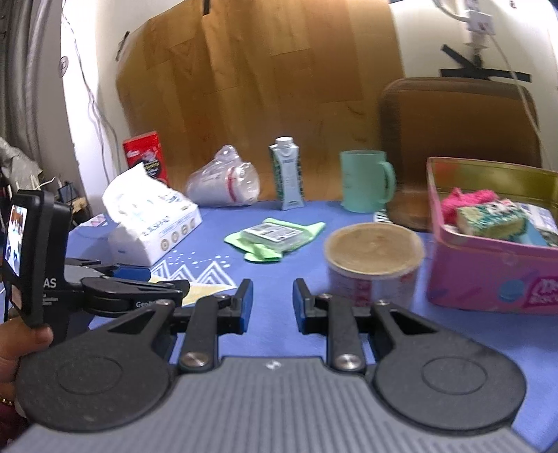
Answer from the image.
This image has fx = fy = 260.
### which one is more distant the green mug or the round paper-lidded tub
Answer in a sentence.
I think the green mug.

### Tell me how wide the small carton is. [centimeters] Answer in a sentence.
My estimate is 5 cm.

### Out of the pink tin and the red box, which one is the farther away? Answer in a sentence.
The red box is more distant.

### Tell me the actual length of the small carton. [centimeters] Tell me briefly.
Best guess, 13 cm.

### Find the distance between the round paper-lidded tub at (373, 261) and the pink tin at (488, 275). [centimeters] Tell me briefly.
Somewhere around 10 cm.

